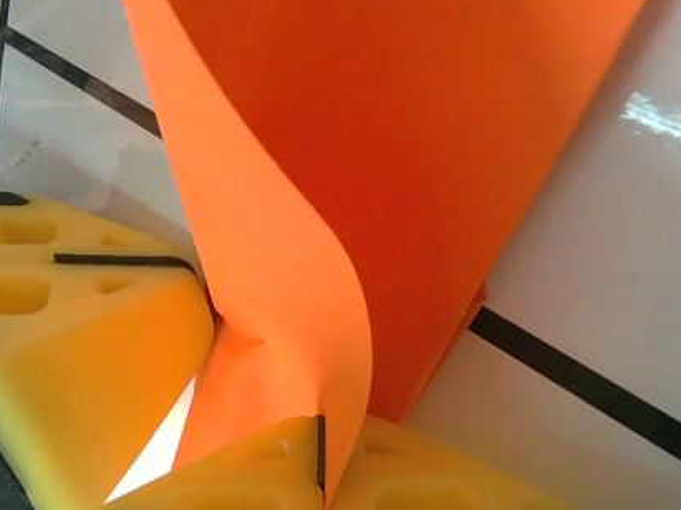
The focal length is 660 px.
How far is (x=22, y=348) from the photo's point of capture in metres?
0.081

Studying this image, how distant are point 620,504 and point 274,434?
0.042m

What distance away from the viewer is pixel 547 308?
0.261 ft

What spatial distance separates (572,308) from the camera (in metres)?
0.078

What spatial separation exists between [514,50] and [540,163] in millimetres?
13

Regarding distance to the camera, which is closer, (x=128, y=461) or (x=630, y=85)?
(x=630, y=85)

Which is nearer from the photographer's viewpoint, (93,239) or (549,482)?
(549,482)

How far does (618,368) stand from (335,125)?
42 mm

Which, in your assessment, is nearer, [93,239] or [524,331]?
[524,331]

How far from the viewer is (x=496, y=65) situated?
0.069m

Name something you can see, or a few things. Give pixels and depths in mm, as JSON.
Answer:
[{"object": "paper", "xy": [446, 40], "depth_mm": 70}]

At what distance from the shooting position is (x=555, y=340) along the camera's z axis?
0.262ft

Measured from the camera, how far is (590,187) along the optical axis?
0.243 ft

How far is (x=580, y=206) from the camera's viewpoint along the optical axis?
75mm

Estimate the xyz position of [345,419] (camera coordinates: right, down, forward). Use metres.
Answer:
(0.001, 0.021, 0.084)

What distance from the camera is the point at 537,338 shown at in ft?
0.267

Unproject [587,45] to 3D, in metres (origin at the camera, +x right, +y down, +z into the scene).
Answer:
(0.025, -0.022, 0.067)

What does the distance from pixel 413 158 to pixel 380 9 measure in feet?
0.055
